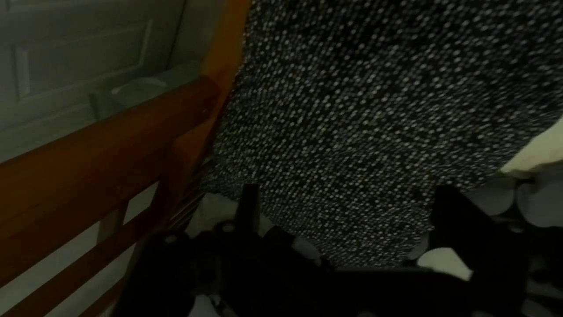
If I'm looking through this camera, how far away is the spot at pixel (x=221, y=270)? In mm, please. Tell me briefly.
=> Roughly 115 millimetres.
